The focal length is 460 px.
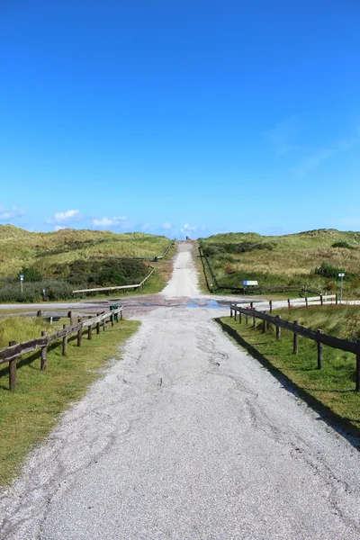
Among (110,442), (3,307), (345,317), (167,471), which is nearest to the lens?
(167,471)

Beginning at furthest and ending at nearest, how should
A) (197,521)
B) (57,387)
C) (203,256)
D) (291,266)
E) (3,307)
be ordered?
(203,256) → (291,266) → (3,307) → (57,387) → (197,521)

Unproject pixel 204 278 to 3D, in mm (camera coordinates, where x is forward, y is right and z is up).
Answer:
(52312, 2818, -974)

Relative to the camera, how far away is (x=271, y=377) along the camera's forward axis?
10883 millimetres

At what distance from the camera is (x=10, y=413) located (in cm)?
770

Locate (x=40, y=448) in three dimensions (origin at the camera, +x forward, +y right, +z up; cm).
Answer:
(629, -192, -245)

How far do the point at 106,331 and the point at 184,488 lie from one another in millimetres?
15546

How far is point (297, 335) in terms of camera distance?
533 inches

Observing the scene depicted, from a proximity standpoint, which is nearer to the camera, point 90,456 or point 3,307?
point 90,456

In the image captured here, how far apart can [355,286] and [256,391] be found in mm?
35972

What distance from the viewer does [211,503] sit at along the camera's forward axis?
4617 mm

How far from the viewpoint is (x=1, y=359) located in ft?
27.6

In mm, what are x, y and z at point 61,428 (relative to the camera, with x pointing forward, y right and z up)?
(7141, -1840, -2469)

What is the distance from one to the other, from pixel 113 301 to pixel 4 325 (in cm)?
2091

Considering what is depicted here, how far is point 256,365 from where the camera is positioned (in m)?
12.4

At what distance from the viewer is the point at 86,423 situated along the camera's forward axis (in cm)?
741

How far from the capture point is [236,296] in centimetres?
3922

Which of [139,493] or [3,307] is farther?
[3,307]

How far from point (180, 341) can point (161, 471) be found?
11.5 m

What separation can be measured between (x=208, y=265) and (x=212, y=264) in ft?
5.21

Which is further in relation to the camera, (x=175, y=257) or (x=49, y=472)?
(x=175, y=257)

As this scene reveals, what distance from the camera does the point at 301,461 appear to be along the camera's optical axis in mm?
5758

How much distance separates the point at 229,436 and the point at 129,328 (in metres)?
15.1
